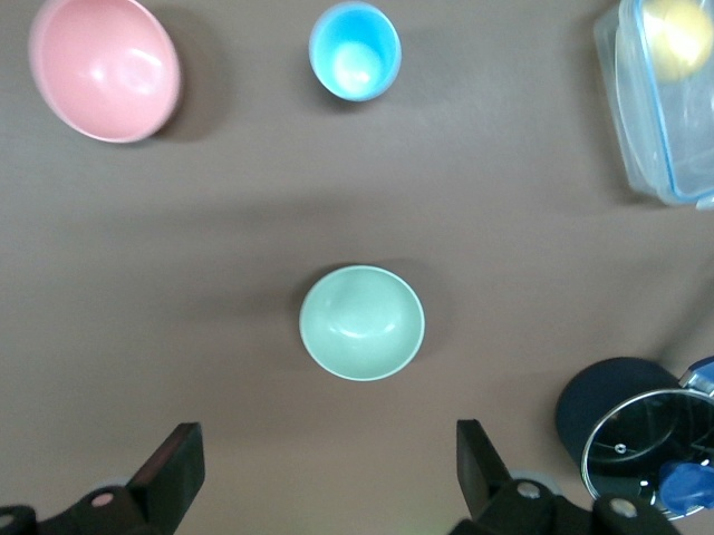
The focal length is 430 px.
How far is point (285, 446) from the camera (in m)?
0.58
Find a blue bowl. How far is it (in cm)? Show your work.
Position in the image: (355, 49)
Edge pixels: (309, 51), (401, 51)
Span in the image = 401 - 309 = 92 px
Actual span ≈ 8.4 cm
Depth = focal length × actual span / span in the image = 430 × 8.4 / 92 = 39.3 cm
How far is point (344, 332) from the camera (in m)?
0.52
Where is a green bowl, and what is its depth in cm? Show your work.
Position in the image: (360, 314)
Edge pixels: (300, 323), (424, 323)
Span in the image = 424 - 300 = 124 px
Actual span ≈ 14.1 cm
Depth = focal length × actual span / span in the image = 430 × 14.1 / 124 = 48.9 cm
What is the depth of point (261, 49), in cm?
44.5
